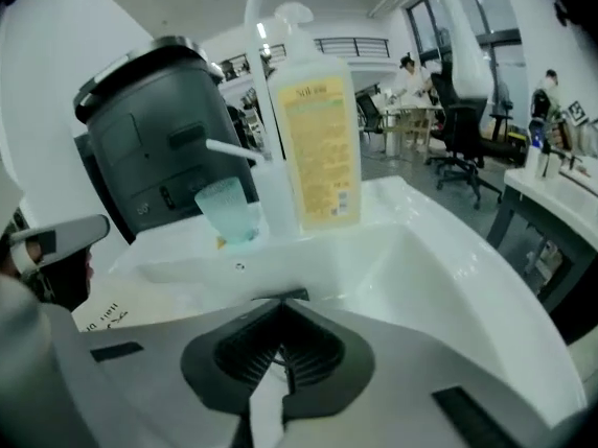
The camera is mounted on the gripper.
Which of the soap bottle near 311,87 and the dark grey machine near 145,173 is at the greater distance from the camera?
The dark grey machine.
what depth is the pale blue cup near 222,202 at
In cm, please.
22.8 cm.
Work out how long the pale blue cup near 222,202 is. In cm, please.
11.3 cm.
